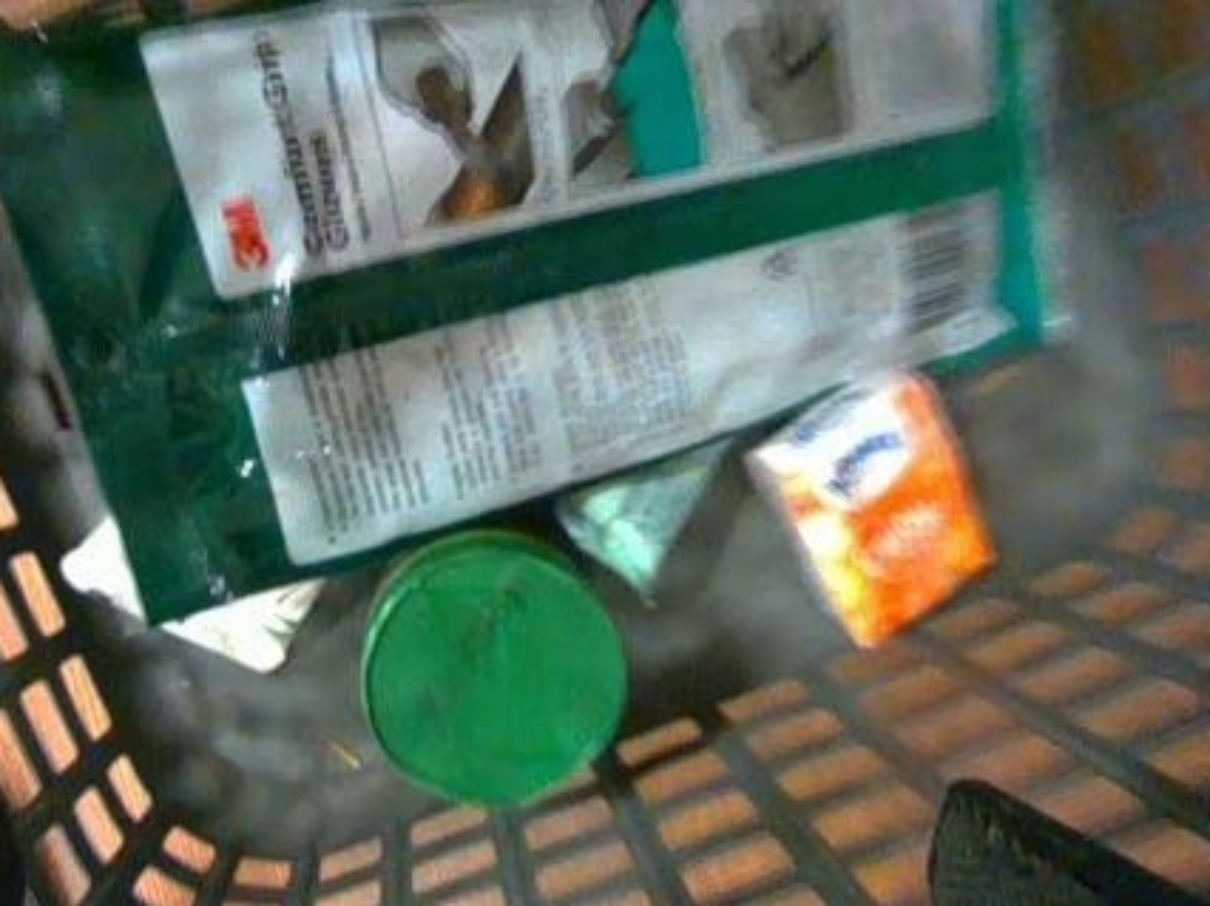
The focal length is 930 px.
the packet near x=862, y=470 width estimate	59 mm
the packet near x=862, y=470 distance from lens	287 mm
